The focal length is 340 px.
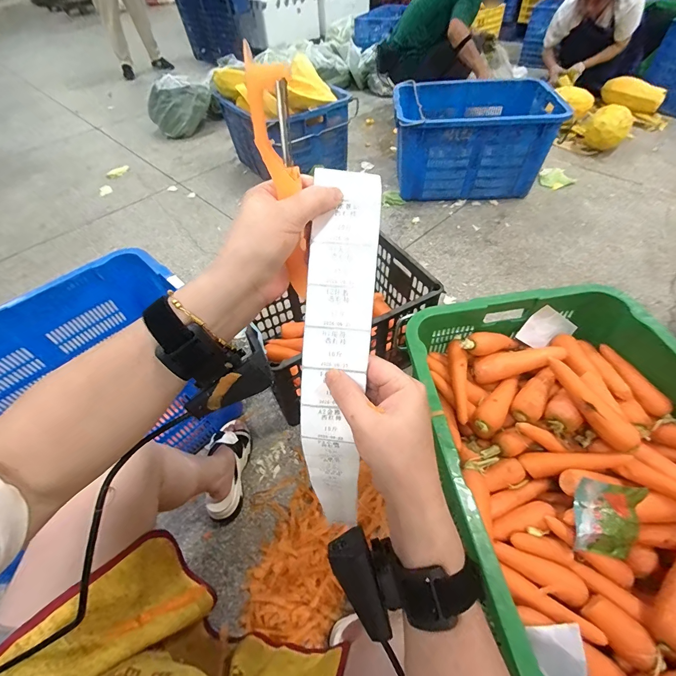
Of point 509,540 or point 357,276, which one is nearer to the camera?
point 357,276

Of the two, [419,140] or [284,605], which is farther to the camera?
[419,140]

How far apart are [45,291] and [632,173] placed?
2426mm

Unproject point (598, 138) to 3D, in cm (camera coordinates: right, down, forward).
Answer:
(133.0, -102.0, 173.2)

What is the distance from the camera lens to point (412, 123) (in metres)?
1.417

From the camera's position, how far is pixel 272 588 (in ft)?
2.355

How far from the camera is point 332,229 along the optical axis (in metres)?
0.258

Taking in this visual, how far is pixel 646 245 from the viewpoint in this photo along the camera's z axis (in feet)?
4.389

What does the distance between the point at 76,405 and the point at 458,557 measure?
0.890ft

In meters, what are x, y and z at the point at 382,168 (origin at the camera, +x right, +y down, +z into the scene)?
(0.261, -0.986, 1.973)

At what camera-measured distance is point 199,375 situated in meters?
0.259

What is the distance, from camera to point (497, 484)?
2.115 feet

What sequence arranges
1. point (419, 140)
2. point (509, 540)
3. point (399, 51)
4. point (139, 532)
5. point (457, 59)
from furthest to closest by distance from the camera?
1. point (399, 51)
2. point (457, 59)
3. point (419, 140)
4. point (509, 540)
5. point (139, 532)

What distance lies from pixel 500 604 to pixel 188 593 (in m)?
0.415

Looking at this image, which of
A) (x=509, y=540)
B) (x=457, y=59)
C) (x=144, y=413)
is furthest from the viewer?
(x=457, y=59)

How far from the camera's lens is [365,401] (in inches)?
9.21

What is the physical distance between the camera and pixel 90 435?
23.4cm

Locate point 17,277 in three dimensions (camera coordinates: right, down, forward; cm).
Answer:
(-143.2, -26.9, 151.6)

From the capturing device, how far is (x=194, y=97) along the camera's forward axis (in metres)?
2.198

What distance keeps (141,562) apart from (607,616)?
66.3 cm

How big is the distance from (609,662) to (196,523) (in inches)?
31.88

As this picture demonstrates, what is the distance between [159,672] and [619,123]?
254.4cm

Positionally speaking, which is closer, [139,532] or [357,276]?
[357,276]
